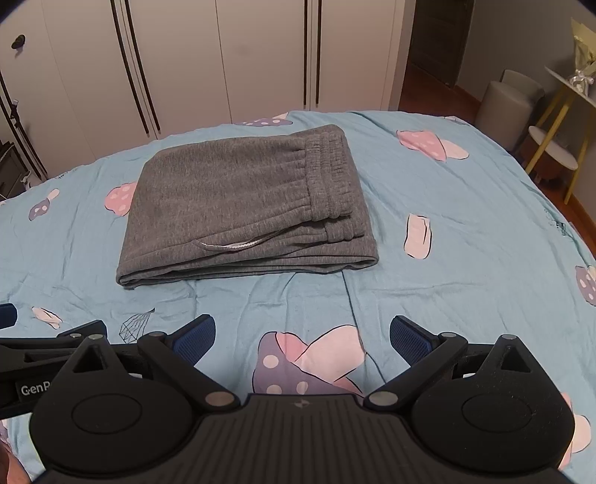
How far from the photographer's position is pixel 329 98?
1.331 meters

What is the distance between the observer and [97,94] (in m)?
0.893

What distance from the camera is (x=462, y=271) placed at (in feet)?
1.039

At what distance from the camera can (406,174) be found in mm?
428

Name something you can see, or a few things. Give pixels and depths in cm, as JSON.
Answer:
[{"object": "blue mushroom-print bedsheet", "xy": [466, 231], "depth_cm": 35.6}]

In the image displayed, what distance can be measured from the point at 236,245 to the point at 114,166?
0.424 metres

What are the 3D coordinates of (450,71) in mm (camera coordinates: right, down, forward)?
(1420, -1721, 1942)

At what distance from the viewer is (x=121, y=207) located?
1.322 feet

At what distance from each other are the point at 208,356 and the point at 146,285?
129 millimetres

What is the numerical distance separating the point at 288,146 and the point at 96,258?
0.332m

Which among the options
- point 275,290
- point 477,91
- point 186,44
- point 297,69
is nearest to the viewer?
point 275,290

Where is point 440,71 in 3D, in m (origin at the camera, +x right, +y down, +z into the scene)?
(1.377, -1.795, 2.069)

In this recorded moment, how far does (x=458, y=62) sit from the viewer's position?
1797 mm

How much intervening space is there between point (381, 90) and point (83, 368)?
1.692 meters

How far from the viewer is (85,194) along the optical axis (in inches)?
17.04

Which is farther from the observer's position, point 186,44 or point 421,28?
point 421,28

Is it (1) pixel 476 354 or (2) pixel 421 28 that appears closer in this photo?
(1) pixel 476 354

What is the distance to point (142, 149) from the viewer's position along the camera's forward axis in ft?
1.705
